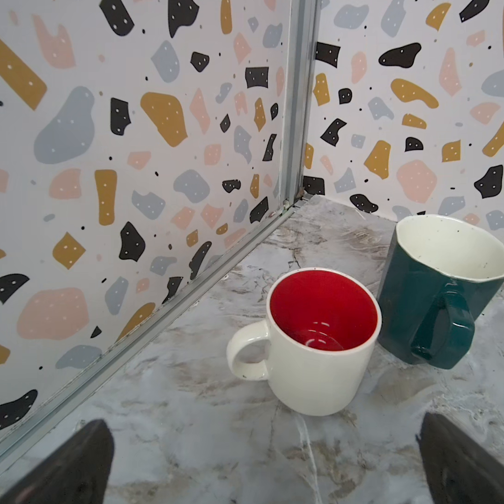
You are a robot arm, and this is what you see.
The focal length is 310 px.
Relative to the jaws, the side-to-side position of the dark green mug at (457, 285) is 13.0 cm right.
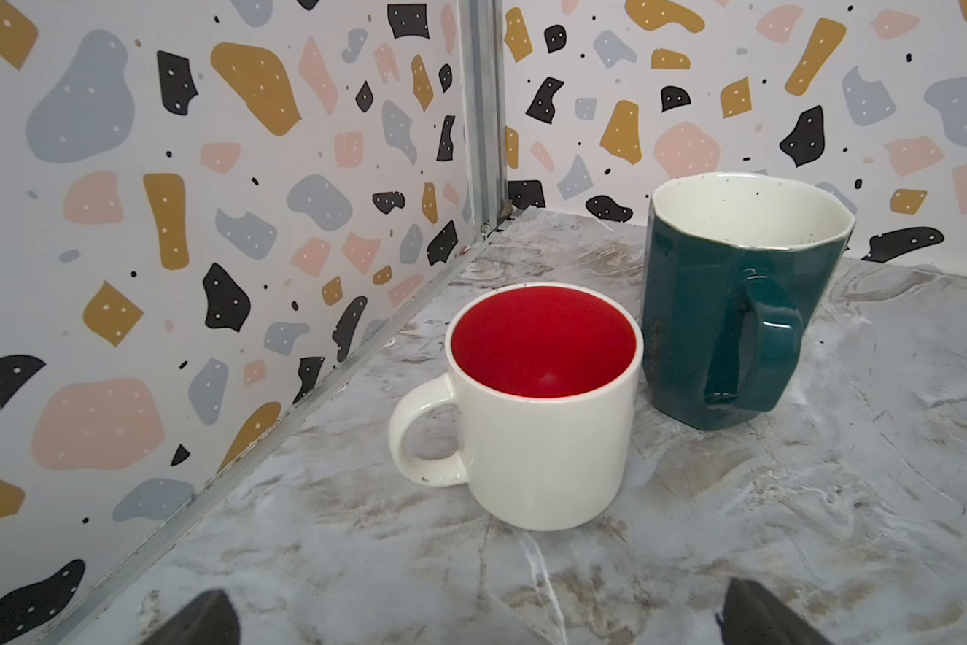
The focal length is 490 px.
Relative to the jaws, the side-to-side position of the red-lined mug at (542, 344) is 3.1 cm right.
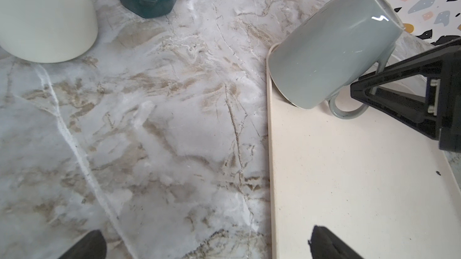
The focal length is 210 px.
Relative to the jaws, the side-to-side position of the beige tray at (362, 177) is 17.5 cm right.
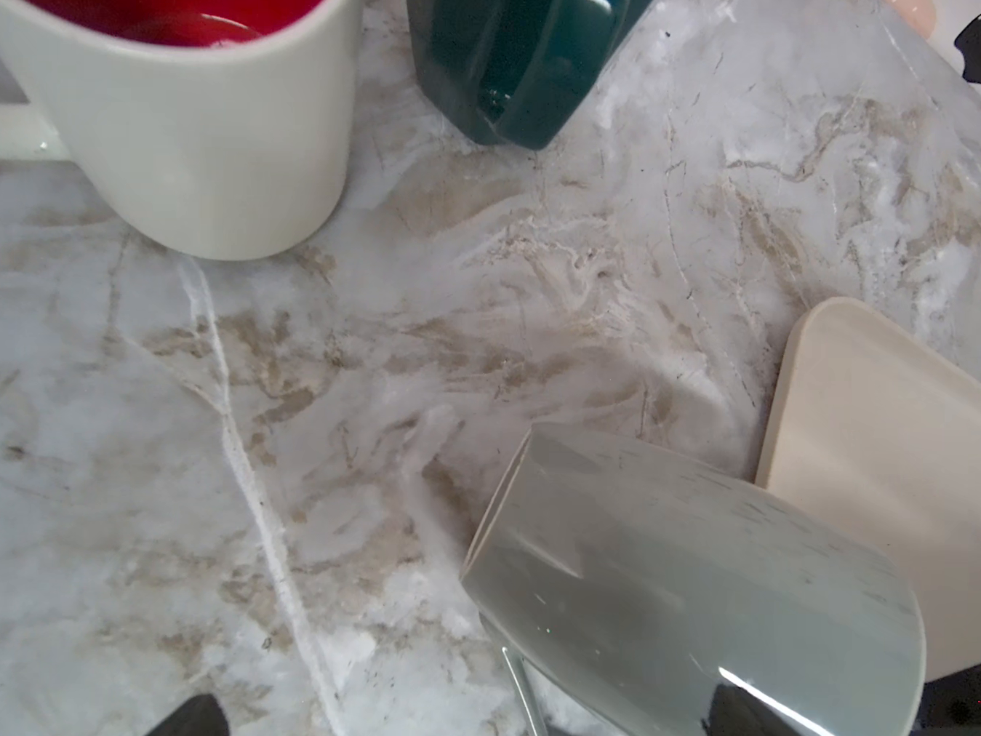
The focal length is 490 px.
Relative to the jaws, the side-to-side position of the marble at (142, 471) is 10.1 cm left.
